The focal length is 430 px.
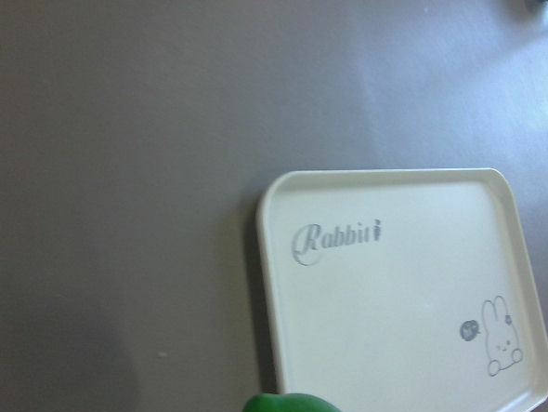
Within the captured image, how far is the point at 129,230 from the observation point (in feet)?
0.748

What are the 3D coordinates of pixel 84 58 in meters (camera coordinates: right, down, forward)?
(-0.104, -0.081, 0.235)

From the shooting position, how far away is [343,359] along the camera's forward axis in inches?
11.32

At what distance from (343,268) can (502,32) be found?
1.397 ft

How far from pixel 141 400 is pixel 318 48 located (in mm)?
276

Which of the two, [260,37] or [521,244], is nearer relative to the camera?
[260,37]

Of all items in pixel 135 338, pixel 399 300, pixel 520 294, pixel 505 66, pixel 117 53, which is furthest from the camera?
pixel 505 66

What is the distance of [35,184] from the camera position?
207 mm

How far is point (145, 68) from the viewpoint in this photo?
25.5 centimetres

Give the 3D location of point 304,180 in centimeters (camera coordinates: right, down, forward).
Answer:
(2.0, -1.7, 29.4)

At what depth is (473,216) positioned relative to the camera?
413 millimetres

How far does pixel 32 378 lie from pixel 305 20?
30.1 cm

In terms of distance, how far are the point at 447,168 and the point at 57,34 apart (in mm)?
320

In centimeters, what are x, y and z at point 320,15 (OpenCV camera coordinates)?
(3.8, -15.6, 35.5)

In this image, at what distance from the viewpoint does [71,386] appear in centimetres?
19.6

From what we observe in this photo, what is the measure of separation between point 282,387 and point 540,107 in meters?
0.512

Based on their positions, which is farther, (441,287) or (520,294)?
(520,294)

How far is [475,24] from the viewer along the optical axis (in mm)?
507

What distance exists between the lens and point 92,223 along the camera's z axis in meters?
0.218

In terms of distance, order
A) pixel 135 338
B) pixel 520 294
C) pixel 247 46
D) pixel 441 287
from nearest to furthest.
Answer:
pixel 135 338 → pixel 247 46 → pixel 441 287 → pixel 520 294

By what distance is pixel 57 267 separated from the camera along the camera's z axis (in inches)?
8.05

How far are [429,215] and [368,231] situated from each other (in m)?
0.079

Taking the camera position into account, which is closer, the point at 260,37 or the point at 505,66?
the point at 260,37
